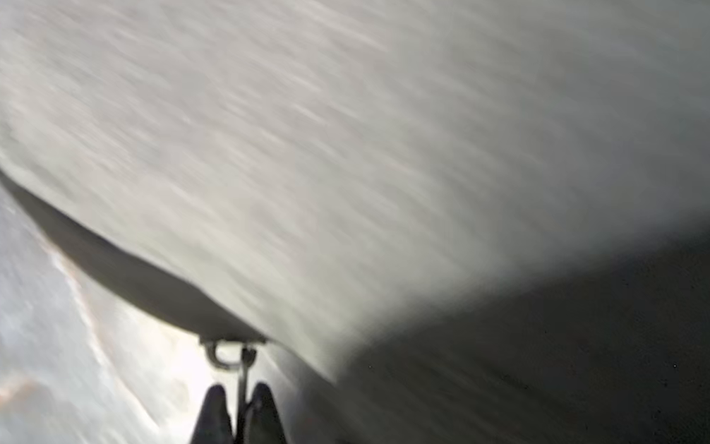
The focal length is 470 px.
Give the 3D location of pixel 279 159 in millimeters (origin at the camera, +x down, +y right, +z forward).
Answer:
(-12, -16, 97)

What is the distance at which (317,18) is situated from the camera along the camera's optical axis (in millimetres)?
95

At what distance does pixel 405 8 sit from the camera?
93 millimetres

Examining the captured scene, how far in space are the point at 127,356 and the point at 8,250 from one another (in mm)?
52

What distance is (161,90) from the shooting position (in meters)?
0.11

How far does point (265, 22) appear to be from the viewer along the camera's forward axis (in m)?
0.10

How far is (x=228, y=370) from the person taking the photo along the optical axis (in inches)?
4.63

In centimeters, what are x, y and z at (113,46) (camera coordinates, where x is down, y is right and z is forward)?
(-4.3, -6.3, 11.1)

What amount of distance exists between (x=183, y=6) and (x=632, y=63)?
0.292ft

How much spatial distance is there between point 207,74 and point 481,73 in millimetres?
56

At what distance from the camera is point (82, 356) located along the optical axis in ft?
0.40

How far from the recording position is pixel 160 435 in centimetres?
11.9

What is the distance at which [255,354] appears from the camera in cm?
11.2

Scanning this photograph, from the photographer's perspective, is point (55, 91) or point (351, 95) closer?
point (351, 95)

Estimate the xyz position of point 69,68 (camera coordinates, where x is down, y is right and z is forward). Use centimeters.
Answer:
(-4.0, -8.0, 11.6)

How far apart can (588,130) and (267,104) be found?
2.21 inches

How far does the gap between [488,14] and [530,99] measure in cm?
1.6

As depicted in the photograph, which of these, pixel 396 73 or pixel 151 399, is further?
pixel 151 399

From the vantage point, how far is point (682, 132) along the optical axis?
0.300 feet

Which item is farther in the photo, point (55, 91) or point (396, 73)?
point (55, 91)
